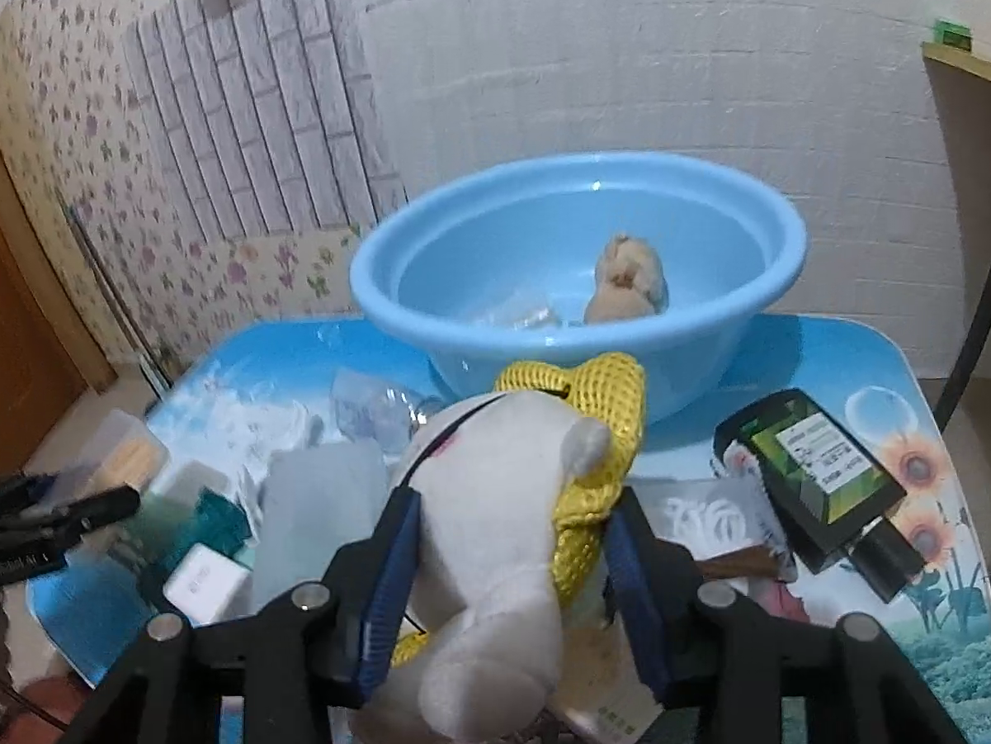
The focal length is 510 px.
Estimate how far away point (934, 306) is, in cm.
70.6
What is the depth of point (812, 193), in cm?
67.1
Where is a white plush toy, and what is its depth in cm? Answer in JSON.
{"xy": [530, 463], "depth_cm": 12.1}
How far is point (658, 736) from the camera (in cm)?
14.1
